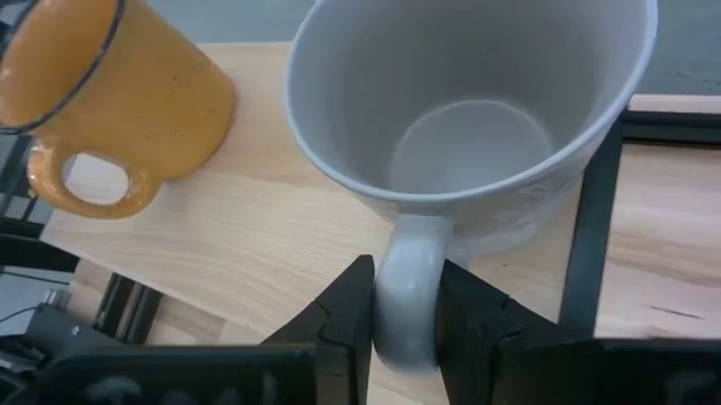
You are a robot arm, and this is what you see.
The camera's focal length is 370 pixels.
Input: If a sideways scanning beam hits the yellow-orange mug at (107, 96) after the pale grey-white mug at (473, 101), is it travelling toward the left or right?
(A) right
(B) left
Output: B
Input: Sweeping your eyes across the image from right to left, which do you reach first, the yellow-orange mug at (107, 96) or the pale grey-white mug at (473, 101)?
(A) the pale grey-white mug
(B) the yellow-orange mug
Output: A
